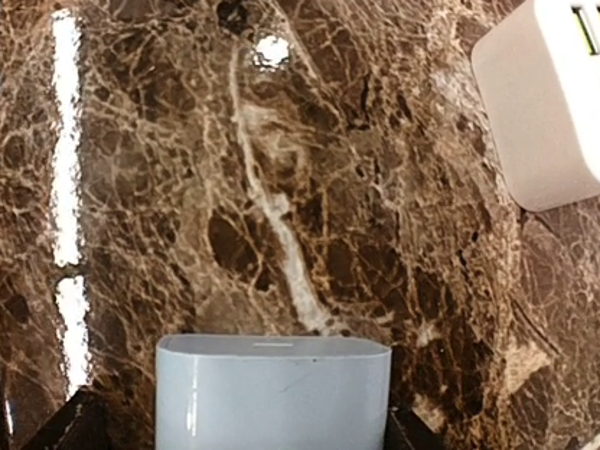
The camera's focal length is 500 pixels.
left or right of the gripper, the white power strip near (593, 77)? Answer in a sentence.
Answer: The answer is right.
